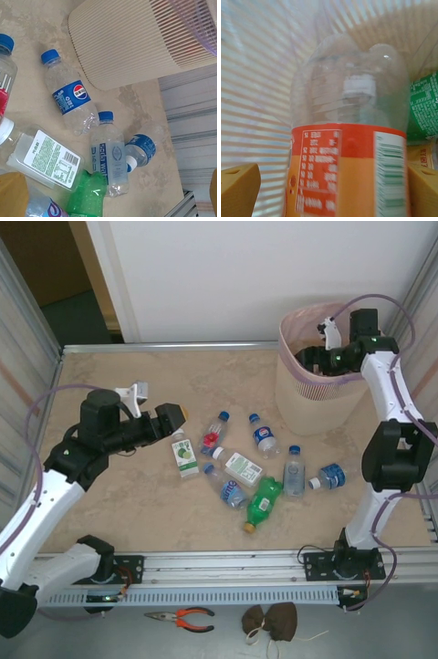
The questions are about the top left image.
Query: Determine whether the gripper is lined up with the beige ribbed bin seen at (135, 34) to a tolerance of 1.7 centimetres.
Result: no
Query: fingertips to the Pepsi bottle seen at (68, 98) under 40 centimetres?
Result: yes
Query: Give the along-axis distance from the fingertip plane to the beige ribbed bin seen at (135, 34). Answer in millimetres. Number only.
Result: 351
